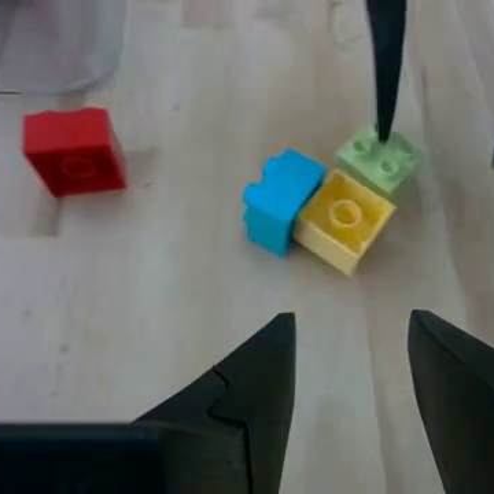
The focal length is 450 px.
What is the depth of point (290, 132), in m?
0.231
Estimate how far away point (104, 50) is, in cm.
23.6
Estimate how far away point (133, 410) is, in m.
0.164
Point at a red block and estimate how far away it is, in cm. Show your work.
Pixel: (73, 148)
Edge pixels: (26, 158), (114, 145)
Span in pixels = sqrt((114 - 26)**2 + (158 - 145)**2) = 89 px
True span ~ 3.3 cm
Distance from the camera = focal length * true span / span in pixels = 450 * 3.3 / 89 = 16.7 cm
